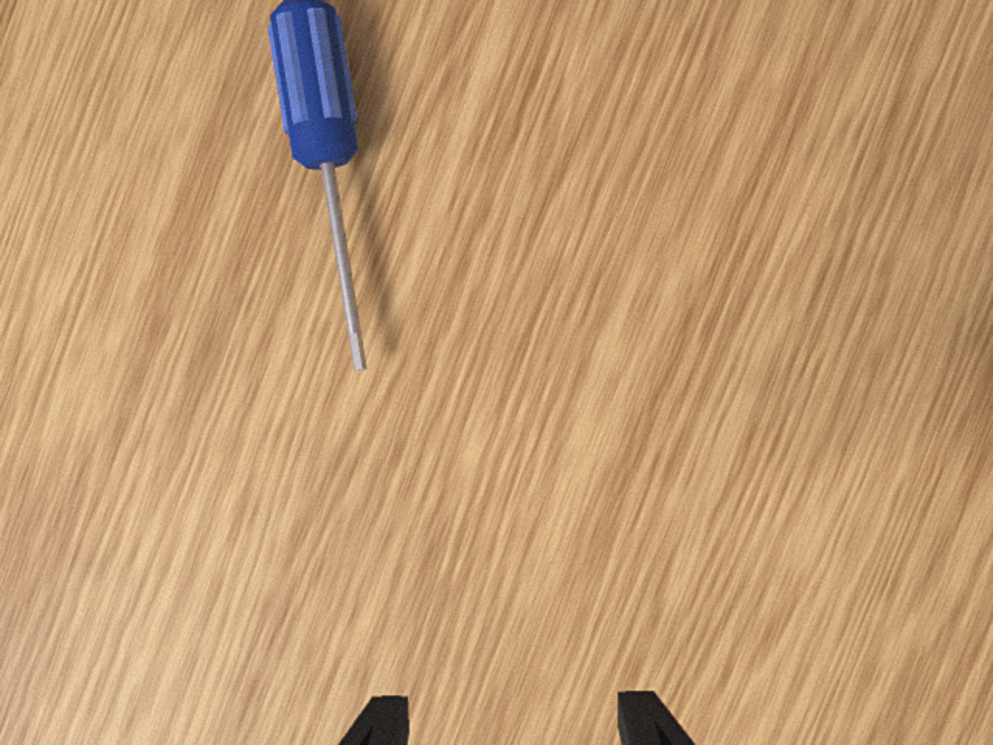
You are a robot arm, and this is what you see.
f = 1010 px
[request] If the end effector travels 5 centimetres straight along where it's pointed, does it stop short of the surface at column 501, row 500?
[reply] yep
[request] How far would my fingertips travel in a straight line to get to the screwdriver? I need it in centimetres. Round it. Don't use digits.
[reply] sixteen centimetres
[request] Q: fingertip offset to the surface at column 601, row 87 in gripper frame? I need it in centimetres. Round it. Don't use digits.
[reply] right by two centimetres; up by eleven centimetres; forward by thirteen centimetres
[request] Camera distance of the surface at column 19, row 337? I need it in centimetres. Round it. Don't use digits.
[reply] twenty-nine centimetres
[request] For the surface at column 19, row 337, give the up-or-down offset from the gripper's boresight in the wrist image. I need it in centimetres. Round it. Don't use digits.
[reply] up by four centimetres
[request] right of the claw: the surface at column 19, row 337?
[reply] nope
